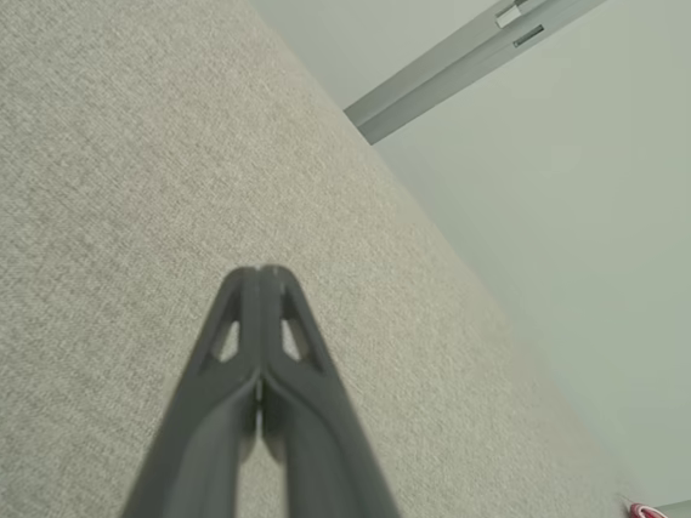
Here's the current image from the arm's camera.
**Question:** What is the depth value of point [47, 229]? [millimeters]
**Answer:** Point [47, 229] appears at a camera distance of 164 millimeters.

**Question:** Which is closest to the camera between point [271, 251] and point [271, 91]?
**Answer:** Between point [271, 251] and point [271, 91], the one more in the foreground is point [271, 251].

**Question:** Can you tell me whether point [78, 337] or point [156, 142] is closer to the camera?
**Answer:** When point [78, 337] and point [156, 142] are compared by distance to the camera, the closer is point [78, 337].

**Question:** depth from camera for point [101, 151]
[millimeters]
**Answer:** From the viewpoint of this photo, point [101, 151] is 195 millimeters away.

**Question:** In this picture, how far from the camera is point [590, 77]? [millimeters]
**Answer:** Point [590, 77] is at a depth of 685 millimeters.

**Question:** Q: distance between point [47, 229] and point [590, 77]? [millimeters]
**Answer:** The distance separating point [47, 229] and point [590, 77] is roughly 654 millimeters.

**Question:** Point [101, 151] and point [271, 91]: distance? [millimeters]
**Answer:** The distance of point [101, 151] from point [271, 91] is about 149 millimeters.

